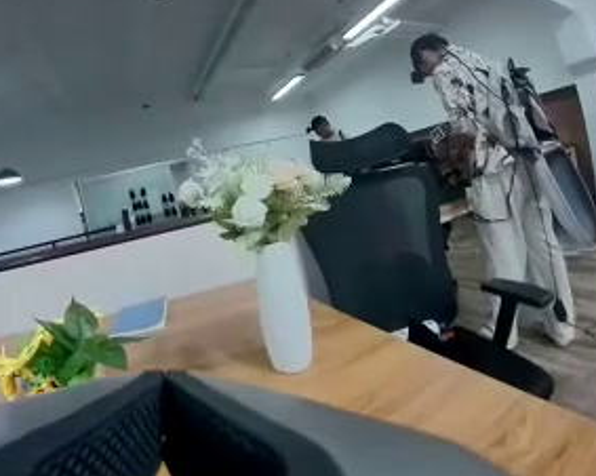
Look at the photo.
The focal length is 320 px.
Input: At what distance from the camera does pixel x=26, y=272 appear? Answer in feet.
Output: Maybe 2.3 feet.
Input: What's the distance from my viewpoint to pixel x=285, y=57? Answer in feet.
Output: It's 17.3 feet away.
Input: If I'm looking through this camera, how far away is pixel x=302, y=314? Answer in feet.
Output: Pixel x=302, y=314 sits about 1.6 feet away.
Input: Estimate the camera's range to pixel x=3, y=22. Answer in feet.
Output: Looks like 6.3 feet.
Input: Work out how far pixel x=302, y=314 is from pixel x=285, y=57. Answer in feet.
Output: Roughly 18.9 feet in a straight line.
